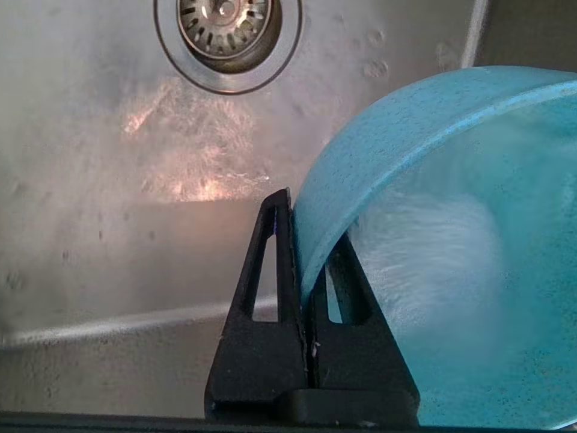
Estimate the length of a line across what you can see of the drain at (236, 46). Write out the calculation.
Actual span ~ 10.7 cm
Edge pixels: (163, 46), (294, 46)
Span in pixels = 294 - 163 = 131 px
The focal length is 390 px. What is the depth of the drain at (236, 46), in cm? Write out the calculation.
Depth = focal length * actual span / span in pixels = 390 * 10.7 / 131 = 31.9 cm
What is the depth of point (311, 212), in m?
0.099
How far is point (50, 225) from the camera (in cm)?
30.6
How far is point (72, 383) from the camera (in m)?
0.320
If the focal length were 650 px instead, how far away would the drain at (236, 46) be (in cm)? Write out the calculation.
Depth = focal length * actual span / span in pixels = 650 * 10.7 / 131 = 53.1 cm
